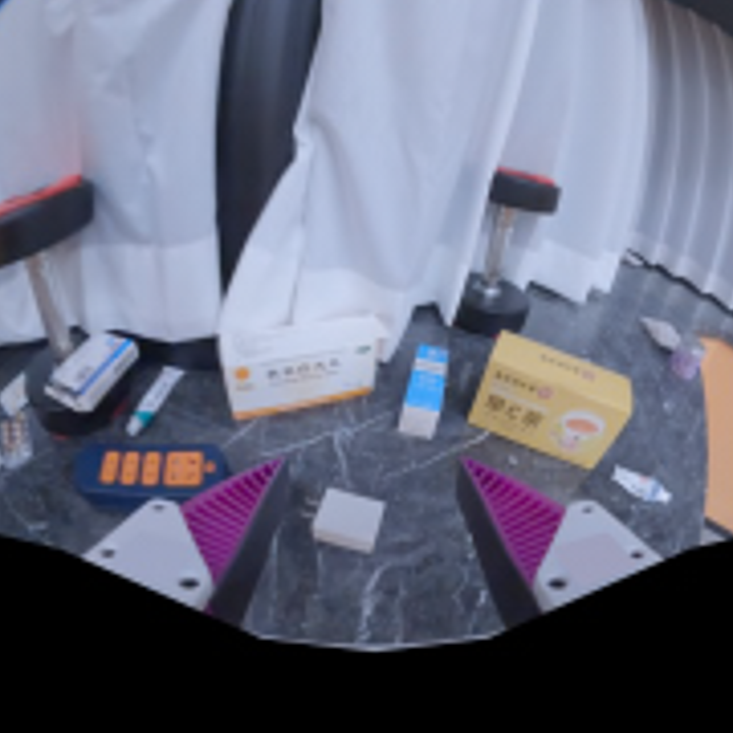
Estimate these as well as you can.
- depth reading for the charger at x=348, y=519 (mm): 275
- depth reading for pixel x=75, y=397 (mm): 261
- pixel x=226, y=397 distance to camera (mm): 402
